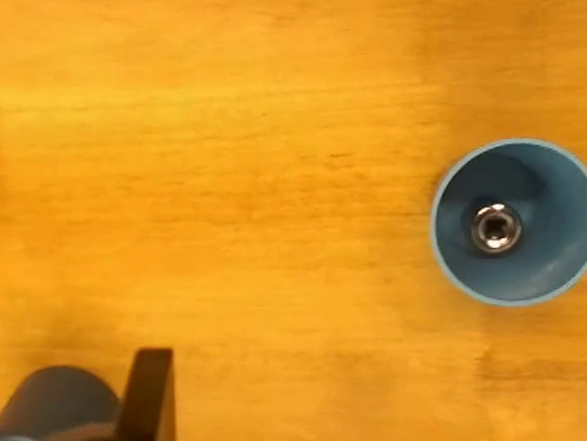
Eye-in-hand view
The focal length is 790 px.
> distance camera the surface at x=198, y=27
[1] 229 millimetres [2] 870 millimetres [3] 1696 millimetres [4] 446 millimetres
4
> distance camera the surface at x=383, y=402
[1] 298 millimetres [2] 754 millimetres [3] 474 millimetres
3
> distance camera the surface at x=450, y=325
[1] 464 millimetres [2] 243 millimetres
1
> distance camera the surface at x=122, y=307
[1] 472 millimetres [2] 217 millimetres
1
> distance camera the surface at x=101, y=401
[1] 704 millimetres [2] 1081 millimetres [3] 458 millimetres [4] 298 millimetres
3
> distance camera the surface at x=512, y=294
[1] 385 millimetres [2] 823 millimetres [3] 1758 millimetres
1
